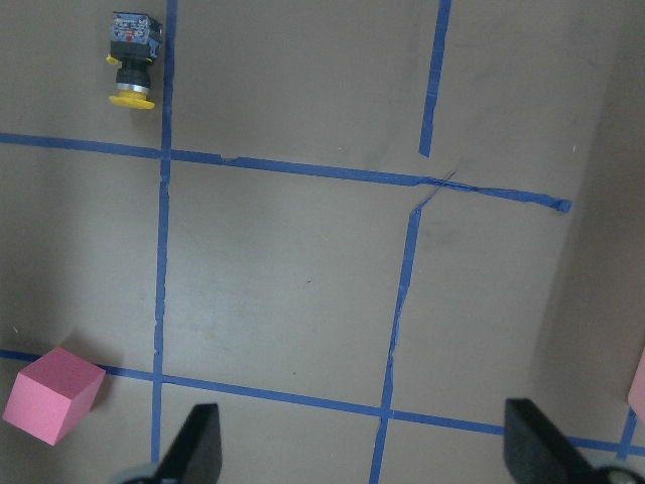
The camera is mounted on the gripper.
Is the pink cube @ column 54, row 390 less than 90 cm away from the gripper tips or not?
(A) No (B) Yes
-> B
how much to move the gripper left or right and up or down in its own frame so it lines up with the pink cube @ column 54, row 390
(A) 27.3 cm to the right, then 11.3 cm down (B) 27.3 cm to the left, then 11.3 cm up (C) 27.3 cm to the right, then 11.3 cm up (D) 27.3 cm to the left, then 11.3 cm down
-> D
